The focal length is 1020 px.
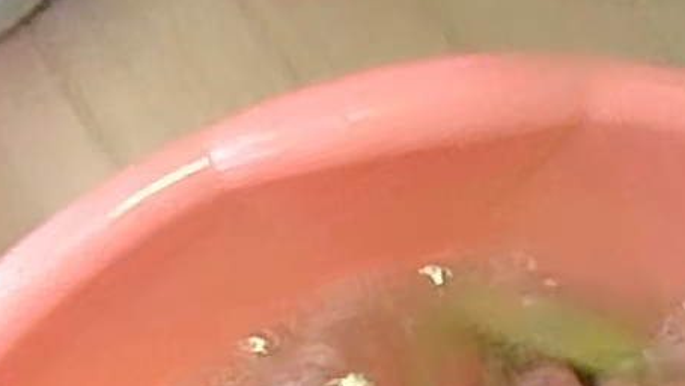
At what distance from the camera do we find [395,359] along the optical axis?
437mm

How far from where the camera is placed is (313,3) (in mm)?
525

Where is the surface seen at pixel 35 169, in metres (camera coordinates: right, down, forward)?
(-0.156, -0.012, 0.521)

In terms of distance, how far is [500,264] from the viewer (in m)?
0.460

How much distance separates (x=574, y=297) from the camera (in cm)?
47.3

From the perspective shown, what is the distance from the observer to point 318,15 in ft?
1.721

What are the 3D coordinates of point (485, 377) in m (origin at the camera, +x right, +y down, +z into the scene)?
(0.063, 0.080, 0.451)

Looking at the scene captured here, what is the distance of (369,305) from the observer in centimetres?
44.2

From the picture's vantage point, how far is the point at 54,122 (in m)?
0.519

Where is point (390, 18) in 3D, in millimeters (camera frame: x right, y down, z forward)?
(25, -91, 525)

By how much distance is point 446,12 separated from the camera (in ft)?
1.714

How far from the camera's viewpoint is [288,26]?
1.720 feet
